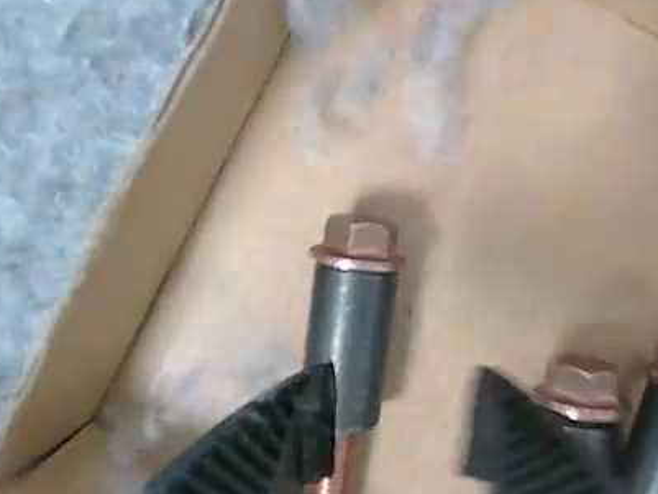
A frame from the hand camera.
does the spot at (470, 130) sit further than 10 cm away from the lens Yep.
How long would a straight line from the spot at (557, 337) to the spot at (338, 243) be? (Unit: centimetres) 6.2 cm.
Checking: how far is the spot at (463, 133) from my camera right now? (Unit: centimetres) 18.9 cm.
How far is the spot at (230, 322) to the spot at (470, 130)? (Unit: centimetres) 8.1 cm.
